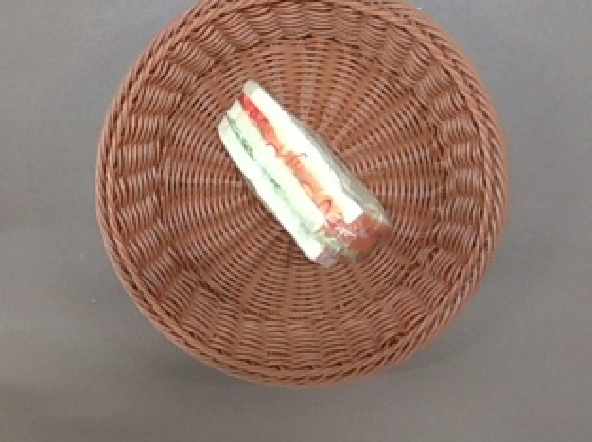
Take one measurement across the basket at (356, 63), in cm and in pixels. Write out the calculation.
Actual span: about 28.9 cm
Edges: (97, 180), (505, 180)
Apparent span = 505 - 97 = 408 px
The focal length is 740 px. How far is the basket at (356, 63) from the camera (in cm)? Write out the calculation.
Depth = focal length * actual span / apparent span = 740 * 28.9 / 408 = 52.4 cm
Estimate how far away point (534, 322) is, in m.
0.596
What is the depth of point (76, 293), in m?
0.604
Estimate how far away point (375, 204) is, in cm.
47.8
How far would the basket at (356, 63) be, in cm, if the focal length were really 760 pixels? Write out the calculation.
Depth = focal length * actual span / apparent span = 760 * 28.9 / 408 = 53.8 cm
